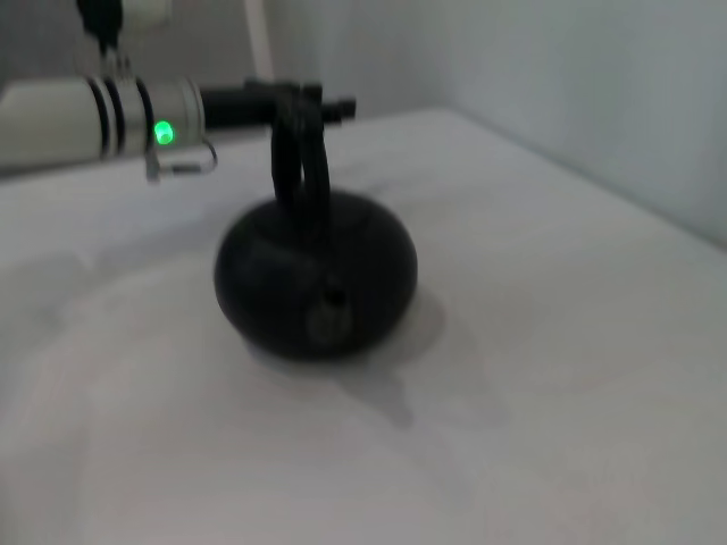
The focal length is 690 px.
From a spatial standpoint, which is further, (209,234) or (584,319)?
(209,234)

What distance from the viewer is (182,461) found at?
375mm

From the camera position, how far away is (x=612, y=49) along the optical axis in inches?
22.02

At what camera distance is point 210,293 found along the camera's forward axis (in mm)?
523

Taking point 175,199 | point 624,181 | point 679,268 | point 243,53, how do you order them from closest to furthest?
point 679,268 → point 624,181 → point 175,199 → point 243,53

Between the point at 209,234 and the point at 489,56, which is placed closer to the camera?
the point at 209,234

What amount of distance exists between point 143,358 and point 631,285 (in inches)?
13.37

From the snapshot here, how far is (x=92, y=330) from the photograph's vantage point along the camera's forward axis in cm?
48.9

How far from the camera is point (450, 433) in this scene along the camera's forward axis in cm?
38.0

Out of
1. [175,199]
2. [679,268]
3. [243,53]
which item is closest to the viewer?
[679,268]

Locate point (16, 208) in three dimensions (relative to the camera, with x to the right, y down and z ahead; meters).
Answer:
(-0.346, -0.064, 0.679)

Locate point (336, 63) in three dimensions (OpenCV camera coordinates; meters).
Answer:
(-0.055, -0.339, 1.108)

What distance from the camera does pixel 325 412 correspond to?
1.316 ft

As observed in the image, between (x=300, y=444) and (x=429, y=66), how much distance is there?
23.30 inches

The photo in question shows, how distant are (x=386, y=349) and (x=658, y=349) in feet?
0.553

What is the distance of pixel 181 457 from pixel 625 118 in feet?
1.403

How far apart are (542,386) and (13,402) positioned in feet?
1.057

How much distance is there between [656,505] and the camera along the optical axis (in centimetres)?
33.0

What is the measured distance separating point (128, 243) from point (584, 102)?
0.417m

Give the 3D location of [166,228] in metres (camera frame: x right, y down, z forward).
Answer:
(-0.185, -0.041, 0.623)

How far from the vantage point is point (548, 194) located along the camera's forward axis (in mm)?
622

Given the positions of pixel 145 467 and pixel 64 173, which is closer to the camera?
pixel 145 467

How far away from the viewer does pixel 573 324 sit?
45.6 centimetres
